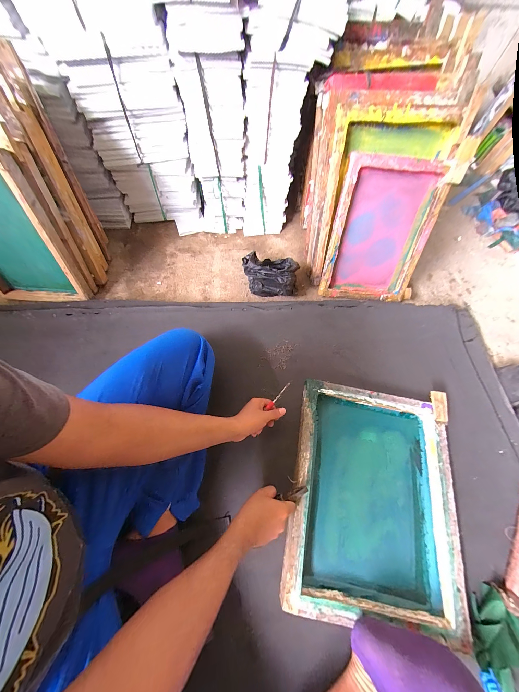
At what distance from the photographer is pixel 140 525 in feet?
1.390

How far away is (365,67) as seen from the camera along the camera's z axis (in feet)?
1.757

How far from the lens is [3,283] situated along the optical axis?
0.672 m

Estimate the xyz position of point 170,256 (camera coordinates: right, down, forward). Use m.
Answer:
(-0.339, -0.340, 0.835)

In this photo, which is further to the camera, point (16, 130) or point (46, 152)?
point (46, 152)

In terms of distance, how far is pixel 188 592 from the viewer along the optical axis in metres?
0.304

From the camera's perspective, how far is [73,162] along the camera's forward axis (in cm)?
67.5

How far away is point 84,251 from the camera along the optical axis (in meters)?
0.668

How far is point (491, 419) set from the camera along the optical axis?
591 millimetres

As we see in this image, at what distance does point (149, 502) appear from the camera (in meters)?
0.439

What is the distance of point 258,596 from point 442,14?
1.445 meters

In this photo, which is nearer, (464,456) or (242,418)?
(242,418)

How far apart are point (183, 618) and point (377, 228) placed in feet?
3.026

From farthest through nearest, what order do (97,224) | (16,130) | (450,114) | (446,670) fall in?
(97,224) → (450,114) → (16,130) → (446,670)

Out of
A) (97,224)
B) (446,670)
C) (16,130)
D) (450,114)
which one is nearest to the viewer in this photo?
(446,670)

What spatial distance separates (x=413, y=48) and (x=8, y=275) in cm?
124.8

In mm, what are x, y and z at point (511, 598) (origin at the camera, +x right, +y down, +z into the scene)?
(506, 506, 439)

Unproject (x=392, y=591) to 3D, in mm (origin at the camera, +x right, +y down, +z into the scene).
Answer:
(277, 512, 458)

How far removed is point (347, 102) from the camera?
51.2 cm

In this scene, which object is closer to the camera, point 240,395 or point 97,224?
point 240,395

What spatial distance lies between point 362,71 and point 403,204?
32.4cm

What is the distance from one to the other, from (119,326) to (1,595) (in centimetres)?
54.9

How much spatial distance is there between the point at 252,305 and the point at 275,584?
668 millimetres
